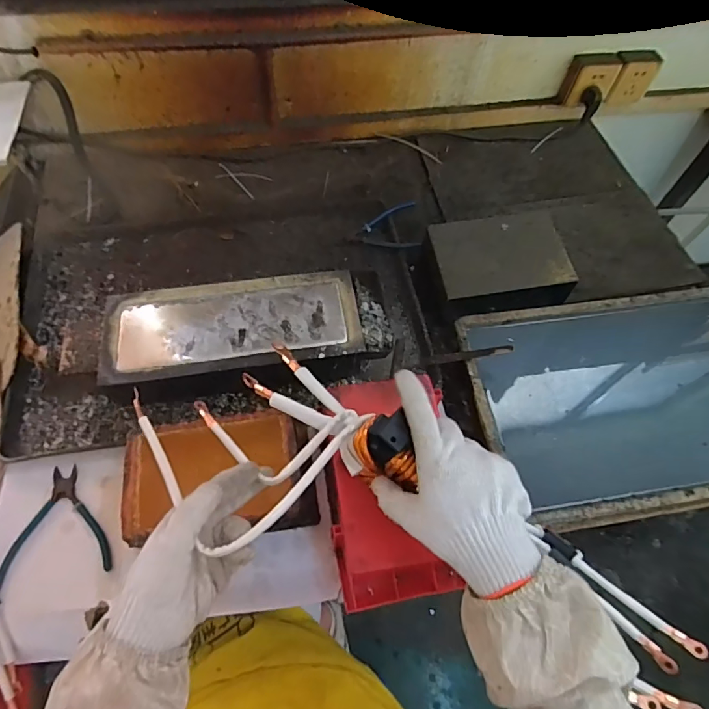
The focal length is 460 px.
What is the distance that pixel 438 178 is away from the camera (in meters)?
0.928

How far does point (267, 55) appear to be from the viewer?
81.9cm

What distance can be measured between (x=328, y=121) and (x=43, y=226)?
1.842ft

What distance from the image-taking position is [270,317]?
2.071 ft

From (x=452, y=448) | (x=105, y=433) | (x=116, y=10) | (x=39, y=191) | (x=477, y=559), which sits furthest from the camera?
(x=39, y=191)

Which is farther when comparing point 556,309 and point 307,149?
point 307,149

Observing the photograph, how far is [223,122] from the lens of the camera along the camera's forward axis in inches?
35.80

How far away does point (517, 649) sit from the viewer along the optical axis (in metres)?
0.314

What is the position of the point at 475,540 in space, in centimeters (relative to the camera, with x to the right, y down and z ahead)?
(8.8, 13.5, 33.4)

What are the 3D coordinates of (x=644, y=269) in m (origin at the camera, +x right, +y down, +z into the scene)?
(0.521, -0.152, 0.826)

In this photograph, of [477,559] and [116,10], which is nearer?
[477,559]

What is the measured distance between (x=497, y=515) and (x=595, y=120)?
1.022 metres

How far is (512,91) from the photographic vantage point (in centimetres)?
96.3

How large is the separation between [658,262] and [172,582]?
90.3cm

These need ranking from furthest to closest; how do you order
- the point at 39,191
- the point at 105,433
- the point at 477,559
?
the point at 39,191
the point at 105,433
the point at 477,559

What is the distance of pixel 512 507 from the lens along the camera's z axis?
0.348 m

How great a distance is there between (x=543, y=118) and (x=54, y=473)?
1.111 m

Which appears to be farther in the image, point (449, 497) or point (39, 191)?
point (39, 191)

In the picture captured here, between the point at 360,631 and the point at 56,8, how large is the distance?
1.519 m

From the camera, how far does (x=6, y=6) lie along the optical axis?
28.89 inches

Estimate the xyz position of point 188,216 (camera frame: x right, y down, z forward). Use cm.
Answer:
(-29.9, -24.7, 82.7)

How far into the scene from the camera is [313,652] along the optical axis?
0.546m

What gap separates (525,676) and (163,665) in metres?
0.258
